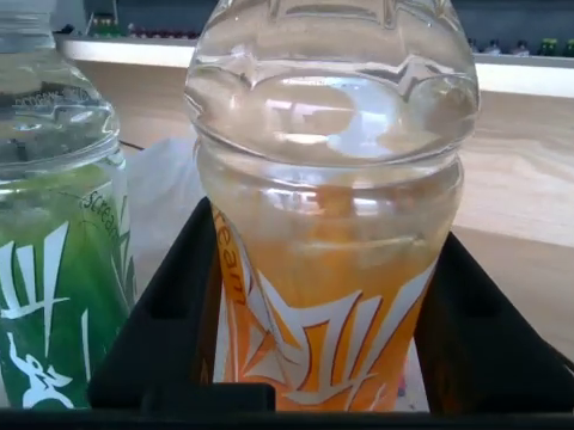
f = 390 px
Prompt: Which lies at the greater depth: the green bottle near (20, 239) or the point at (67, 337)?
Response: the point at (67, 337)

